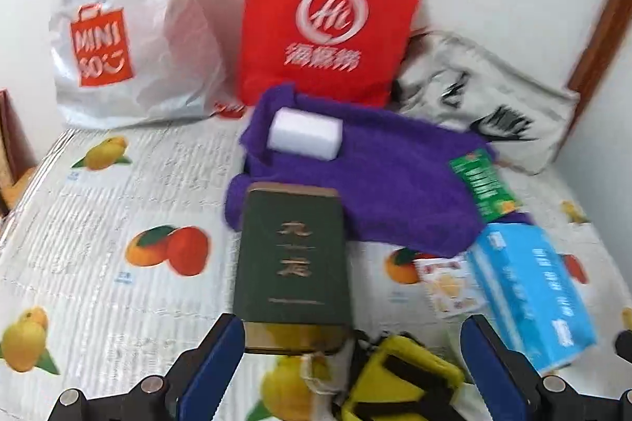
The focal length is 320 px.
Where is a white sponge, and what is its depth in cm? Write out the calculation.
Pixel: (306, 131)
Edge pixels: (269, 127), (342, 141)
Size in pixels = √((342 - 269)² + (141 - 127)²) = 74 px
Real size ≈ 8.7 cm
Distance = focal length · real size / size in pixels = 320 · 8.7 / 74 = 37.6 cm
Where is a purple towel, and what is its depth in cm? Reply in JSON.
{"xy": [374, 184], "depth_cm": 37.5}
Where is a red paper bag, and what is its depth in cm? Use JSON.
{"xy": [327, 11], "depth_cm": 33.8}
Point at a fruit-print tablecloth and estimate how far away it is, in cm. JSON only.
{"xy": [97, 288], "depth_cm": 20.8}
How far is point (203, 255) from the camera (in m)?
0.261
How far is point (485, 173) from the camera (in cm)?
42.0
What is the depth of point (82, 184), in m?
0.265
